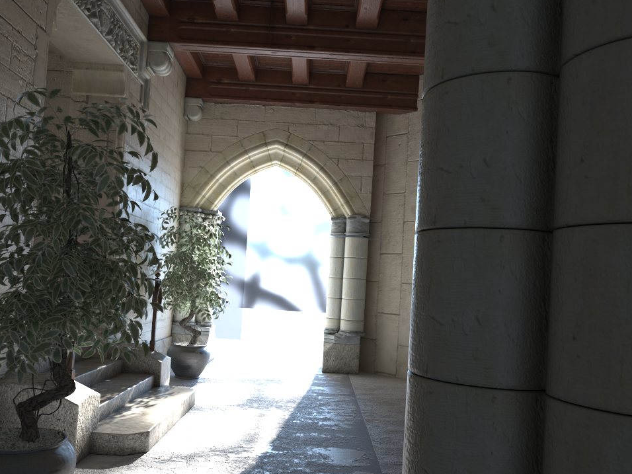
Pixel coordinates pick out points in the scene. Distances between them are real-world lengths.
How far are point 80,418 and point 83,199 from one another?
44.8 inches

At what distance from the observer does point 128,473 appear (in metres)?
2.77

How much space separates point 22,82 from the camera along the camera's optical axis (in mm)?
3003

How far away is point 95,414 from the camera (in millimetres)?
3077

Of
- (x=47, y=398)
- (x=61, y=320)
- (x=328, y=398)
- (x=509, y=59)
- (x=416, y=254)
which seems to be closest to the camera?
(x=509, y=59)

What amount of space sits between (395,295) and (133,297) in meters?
4.59

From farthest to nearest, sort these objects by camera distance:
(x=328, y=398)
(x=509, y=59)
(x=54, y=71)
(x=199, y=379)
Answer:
(x=199, y=379)
(x=328, y=398)
(x=54, y=71)
(x=509, y=59)

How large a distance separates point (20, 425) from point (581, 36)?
2.97 metres

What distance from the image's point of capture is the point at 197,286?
5270 millimetres

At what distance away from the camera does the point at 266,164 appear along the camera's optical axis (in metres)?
6.78

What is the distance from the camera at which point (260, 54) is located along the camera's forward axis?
519 centimetres

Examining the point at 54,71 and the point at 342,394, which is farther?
the point at 342,394

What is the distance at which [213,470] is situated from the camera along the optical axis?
9.45 ft

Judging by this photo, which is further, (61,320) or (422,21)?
(422,21)

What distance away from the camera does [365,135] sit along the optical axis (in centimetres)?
664

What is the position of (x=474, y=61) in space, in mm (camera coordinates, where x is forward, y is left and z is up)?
(893, -238, 263)

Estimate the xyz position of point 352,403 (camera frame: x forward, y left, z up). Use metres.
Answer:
(4.77, -0.30, -1.37)

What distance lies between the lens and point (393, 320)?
6.45 m

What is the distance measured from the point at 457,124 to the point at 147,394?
3.71 metres

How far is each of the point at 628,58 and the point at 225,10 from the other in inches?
181

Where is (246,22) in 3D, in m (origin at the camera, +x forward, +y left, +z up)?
(5.06, 0.59, 1.82)

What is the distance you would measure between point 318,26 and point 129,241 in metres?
3.28

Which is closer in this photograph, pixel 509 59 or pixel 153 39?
pixel 509 59
